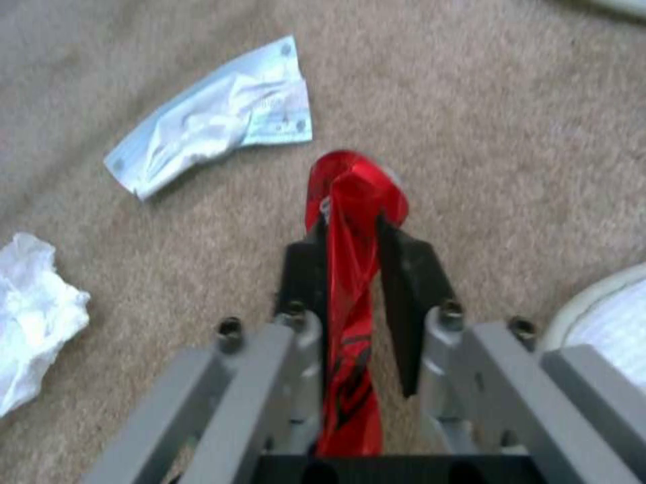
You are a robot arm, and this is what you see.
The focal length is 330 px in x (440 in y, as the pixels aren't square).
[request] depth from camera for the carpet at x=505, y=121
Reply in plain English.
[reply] 8.9 inches or so.
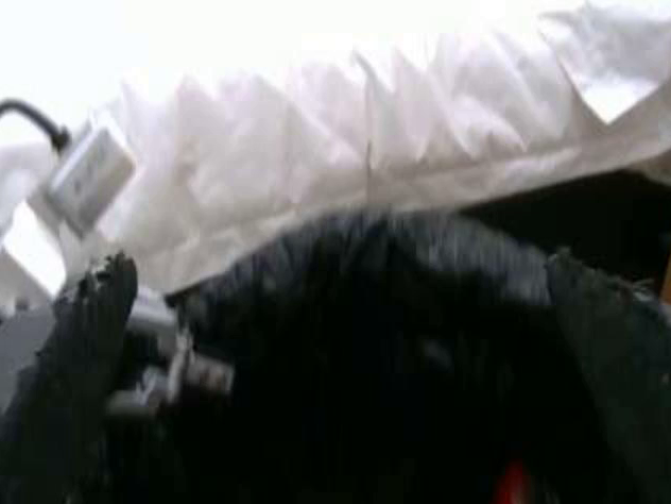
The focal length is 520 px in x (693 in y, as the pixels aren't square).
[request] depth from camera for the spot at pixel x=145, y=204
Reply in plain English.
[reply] 22.8 inches or so.
